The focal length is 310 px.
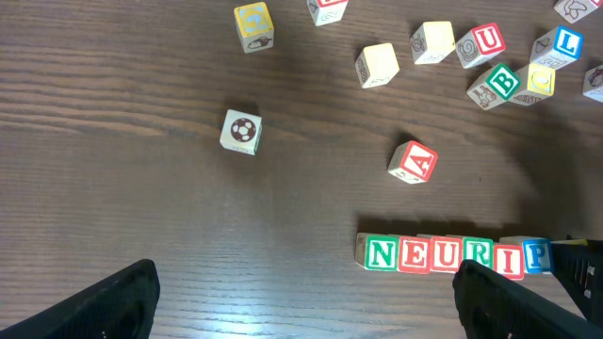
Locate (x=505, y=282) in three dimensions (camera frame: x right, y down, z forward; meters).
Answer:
(0.051, 0.028, 0.076)

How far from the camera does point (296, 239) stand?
287 millimetres

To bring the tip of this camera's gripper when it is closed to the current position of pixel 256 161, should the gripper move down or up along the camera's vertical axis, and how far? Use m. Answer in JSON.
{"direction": "up", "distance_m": 0.042}

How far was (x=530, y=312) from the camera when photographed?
0.064 metres

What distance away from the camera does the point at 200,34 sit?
0.994 ft

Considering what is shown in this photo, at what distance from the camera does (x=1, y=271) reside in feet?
0.836

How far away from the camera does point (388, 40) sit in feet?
1.070

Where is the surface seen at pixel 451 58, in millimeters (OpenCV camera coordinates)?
(161, -122, 332)

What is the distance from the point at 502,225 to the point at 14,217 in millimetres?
457

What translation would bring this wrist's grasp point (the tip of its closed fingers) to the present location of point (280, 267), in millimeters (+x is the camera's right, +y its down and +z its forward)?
(-21, 56, 186)

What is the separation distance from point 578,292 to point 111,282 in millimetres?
337

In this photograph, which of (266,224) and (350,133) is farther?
(350,133)

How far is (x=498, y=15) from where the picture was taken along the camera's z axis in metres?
0.348

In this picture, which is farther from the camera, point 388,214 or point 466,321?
point 388,214

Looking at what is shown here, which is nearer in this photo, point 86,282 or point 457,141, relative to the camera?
point 86,282

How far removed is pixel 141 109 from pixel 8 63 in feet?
0.409

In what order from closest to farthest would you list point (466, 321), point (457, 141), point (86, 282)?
point (466, 321)
point (86, 282)
point (457, 141)

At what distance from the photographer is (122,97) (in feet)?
0.937

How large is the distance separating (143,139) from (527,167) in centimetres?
39.1

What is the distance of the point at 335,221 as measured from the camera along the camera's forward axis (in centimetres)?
29.3

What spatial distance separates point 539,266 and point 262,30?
0.330 meters

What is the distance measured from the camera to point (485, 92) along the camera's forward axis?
30.9 centimetres

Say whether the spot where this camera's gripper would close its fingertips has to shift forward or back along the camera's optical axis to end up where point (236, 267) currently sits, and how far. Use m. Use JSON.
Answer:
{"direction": "forward", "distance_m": 0.182}

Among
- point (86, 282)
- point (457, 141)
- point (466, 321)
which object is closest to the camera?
point (466, 321)

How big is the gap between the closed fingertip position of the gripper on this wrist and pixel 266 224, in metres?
0.194

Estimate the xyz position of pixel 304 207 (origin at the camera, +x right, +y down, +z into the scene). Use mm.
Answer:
(1, 36, 292)

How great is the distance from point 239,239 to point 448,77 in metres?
0.275
